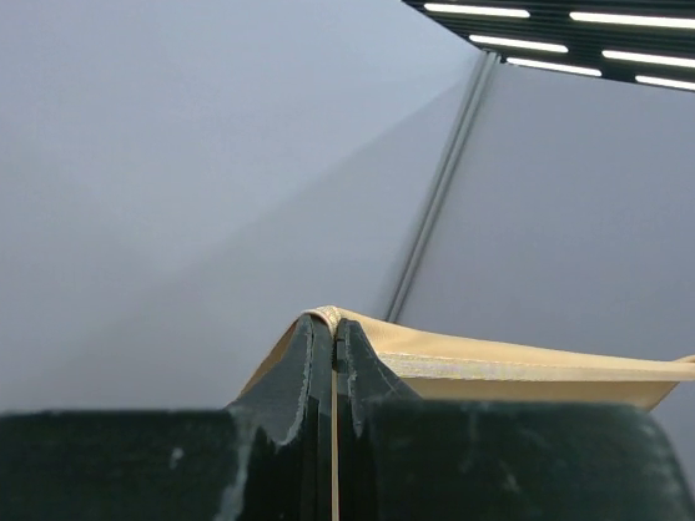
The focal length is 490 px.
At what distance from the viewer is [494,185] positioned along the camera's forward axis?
1021 millimetres

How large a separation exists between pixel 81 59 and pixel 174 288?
0.358 meters

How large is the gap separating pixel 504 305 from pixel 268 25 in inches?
26.24

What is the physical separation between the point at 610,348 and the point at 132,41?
0.869 metres

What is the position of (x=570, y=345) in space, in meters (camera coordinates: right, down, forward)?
(0.402, 0.154, 0.882)

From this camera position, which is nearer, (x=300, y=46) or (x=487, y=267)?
(x=300, y=46)

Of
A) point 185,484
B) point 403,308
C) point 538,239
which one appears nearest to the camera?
point 185,484

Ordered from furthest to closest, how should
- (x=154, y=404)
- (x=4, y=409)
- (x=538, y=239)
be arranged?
(x=538, y=239) > (x=154, y=404) > (x=4, y=409)

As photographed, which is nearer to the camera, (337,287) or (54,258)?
(54,258)

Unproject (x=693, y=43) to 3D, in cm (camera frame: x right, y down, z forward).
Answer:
(176.7, -111.3, 250.7)

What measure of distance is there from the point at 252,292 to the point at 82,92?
43.0 centimetres

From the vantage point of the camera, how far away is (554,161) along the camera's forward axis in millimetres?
939

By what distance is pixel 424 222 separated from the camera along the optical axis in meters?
1.112

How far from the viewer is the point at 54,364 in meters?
0.718

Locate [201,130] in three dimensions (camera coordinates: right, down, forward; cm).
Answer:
(-21.5, -19.2, 71.9)

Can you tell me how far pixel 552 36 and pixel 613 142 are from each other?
247.6cm

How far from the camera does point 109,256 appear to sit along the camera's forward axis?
27.84 inches

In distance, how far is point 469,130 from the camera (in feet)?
3.520

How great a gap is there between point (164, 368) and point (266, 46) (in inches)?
21.96

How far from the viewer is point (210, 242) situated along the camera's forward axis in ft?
2.633

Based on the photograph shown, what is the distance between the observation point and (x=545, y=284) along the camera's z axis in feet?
3.034

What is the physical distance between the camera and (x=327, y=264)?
993 mm

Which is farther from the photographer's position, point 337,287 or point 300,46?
point 337,287
